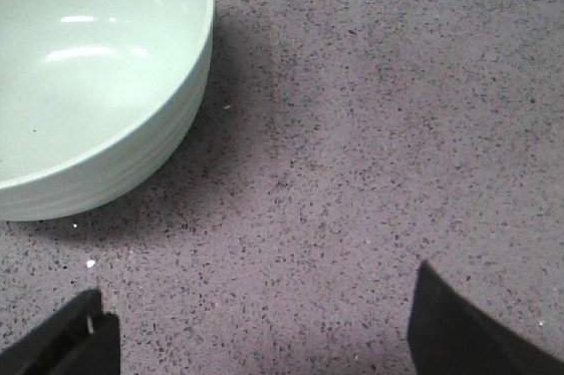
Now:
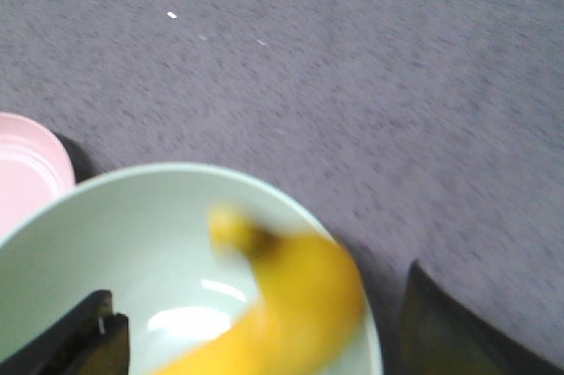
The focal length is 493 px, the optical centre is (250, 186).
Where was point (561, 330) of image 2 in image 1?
[336, 6]
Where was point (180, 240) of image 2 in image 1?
[28, 3]
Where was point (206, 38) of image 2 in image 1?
out of view
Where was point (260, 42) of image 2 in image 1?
out of view
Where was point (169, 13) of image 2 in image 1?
out of view
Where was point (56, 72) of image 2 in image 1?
out of view
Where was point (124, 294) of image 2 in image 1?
out of view
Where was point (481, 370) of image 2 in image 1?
on the gripper
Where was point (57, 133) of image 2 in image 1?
out of view
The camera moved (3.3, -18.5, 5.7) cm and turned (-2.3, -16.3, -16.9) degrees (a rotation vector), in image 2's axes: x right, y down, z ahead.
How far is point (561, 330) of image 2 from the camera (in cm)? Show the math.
Match in image 1: (336, 6)
Lens distortion: small
Without the rotation = (336, 6) rotated by (2.3, 16.3, 16.9) degrees = (554, 21)
Disparity in y = 21 - 330 = -309 px
Pixels from centre = 21 - 186 = -165 px
Depth = (focal length · move down - pixels from centre · move ahead) / disparity = (493 · (-18.5) - (-165) · 5.7) / (-309) = (-9120.5 - (-940.5)) / (-309) = -8180 / (-309) = 26.5 cm
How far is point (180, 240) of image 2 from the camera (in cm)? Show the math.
Match in image 1: (28, 3)
Lens distortion: small
Without the rotation = (28, 3) rotated by (2.3, 16.3, 16.9) degrees = (238, -41)
Disparity in y = -41 - 240 = -281 px
Pixels from centre = -41 - 186 = -227 px
Depth = (focal length · move down - pixels from centre · move ahead) / disparity = (493 · (-18.5) - (-227) · 5.7) / (-281) = (-9120.5 - (-1293.9)) / (-281) = -7826.6 / (-281) = 27.9 cm
